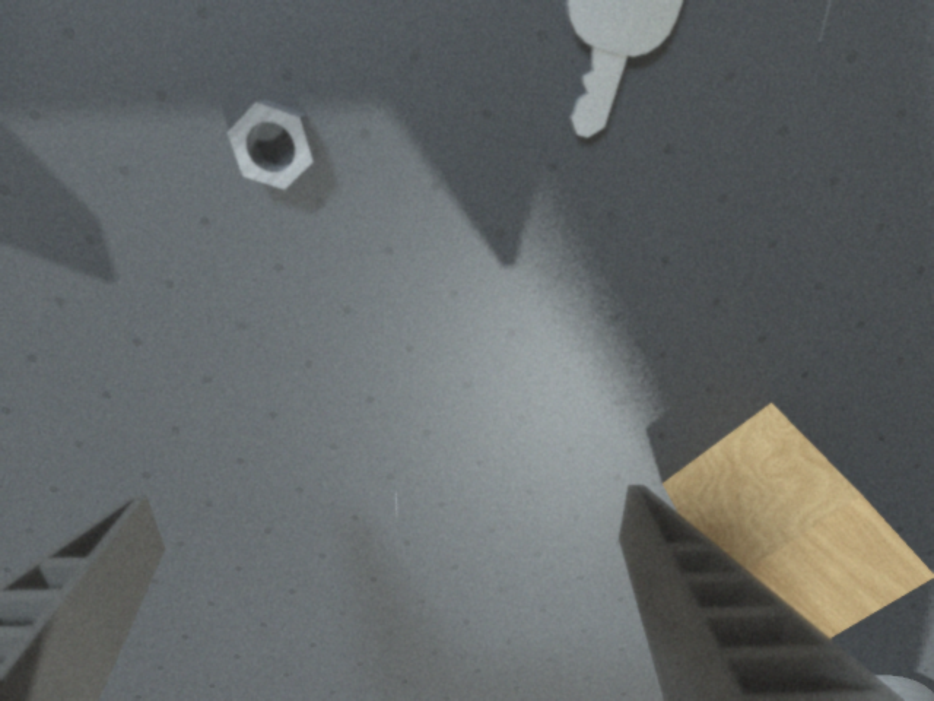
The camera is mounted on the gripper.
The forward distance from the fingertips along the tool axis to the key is 6.0 cm.
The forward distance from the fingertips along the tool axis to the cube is 2.3 cm.
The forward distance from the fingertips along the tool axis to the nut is 5.4 cm.
